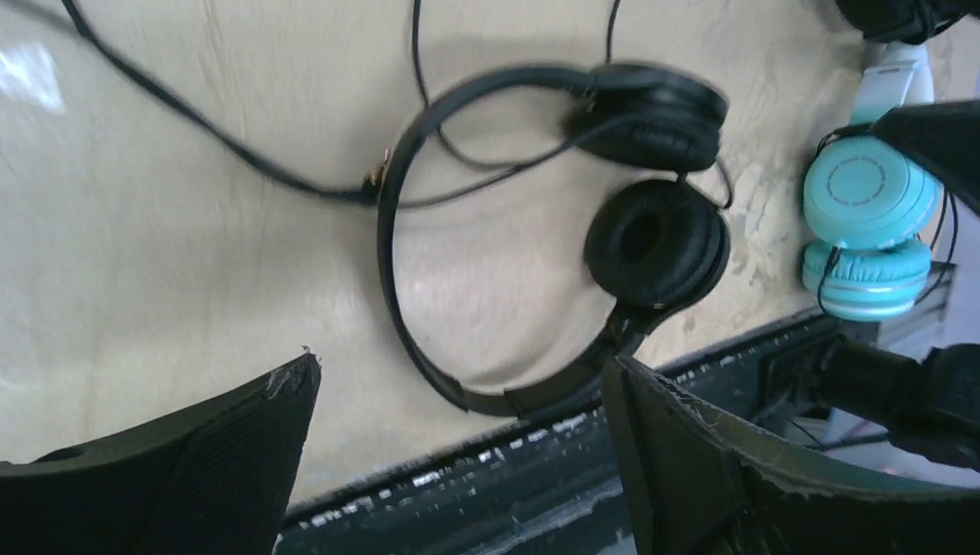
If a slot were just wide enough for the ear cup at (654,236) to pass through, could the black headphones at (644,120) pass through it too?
No
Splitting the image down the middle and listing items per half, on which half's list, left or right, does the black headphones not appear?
Left
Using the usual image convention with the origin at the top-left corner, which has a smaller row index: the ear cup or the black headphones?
The black headphones
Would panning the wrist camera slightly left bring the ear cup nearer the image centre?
No
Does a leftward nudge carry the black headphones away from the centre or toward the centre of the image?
Toward the centre
